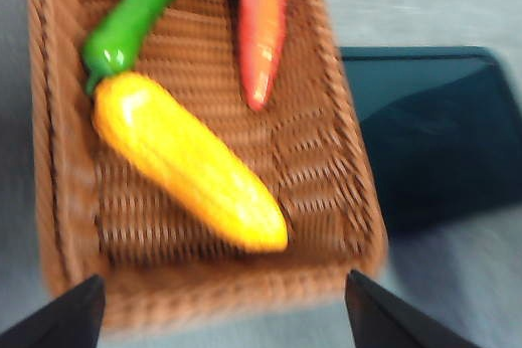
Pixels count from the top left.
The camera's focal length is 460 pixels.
Operator: If the wrist camera were remounted upside down, on which side of the gripper would the green chili pepper at column 140, row 18 show up in its photos, left or right?
Robot: right
Operator: Along the image's horizontal, which way should someone push the carrot to move it toward the green chili pepper at column 140, row 18, right or left?
Robot: left
Operator: The black tray at column 441, row 135 would linger in the frame longest under a pan in which direction, left or right?
Robot: right
Operator: Nudging the black tray at column 441, row 135 so it sits further from the image's vertical centre line means moving it which way, right or left?
Robot: right
